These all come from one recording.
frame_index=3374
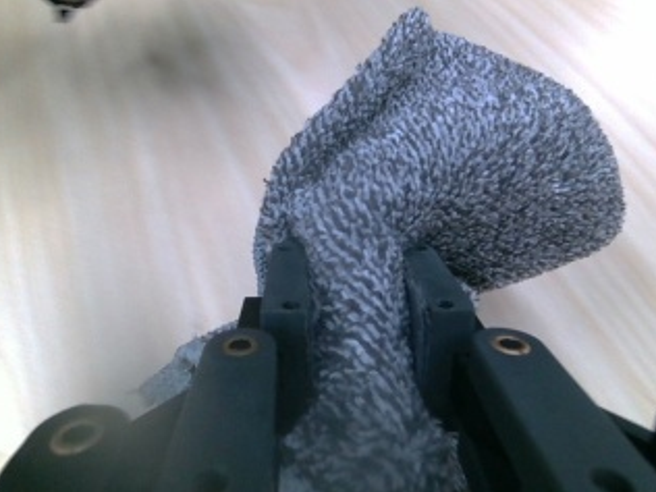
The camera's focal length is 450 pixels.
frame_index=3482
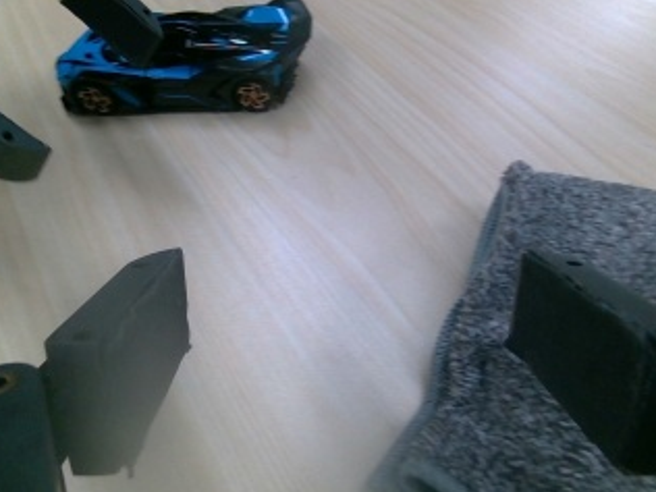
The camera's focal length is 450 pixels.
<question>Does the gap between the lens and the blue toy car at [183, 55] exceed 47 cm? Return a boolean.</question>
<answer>False</answer>
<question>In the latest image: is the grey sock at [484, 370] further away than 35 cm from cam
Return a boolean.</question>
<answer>False</answer>
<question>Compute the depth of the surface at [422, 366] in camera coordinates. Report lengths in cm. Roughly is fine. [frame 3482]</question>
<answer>18 cm</answer>
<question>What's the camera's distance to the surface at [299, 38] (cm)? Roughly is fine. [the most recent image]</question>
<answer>25 cm</answer>
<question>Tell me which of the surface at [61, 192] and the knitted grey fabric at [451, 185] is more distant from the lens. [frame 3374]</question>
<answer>The surface at [61, 192]</answer>
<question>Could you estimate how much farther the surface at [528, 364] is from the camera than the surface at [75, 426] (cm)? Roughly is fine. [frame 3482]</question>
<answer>3 cm</answer>
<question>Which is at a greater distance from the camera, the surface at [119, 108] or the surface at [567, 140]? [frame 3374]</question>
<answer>The surface at [119, 108]</answer>
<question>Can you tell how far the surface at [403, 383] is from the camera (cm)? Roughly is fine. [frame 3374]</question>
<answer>8 cm</answer>
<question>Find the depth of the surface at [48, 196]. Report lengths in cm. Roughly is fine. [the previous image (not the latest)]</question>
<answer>21 cm</answer>
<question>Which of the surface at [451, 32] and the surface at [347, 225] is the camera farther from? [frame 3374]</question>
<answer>The surface at [451, 32]</answer>
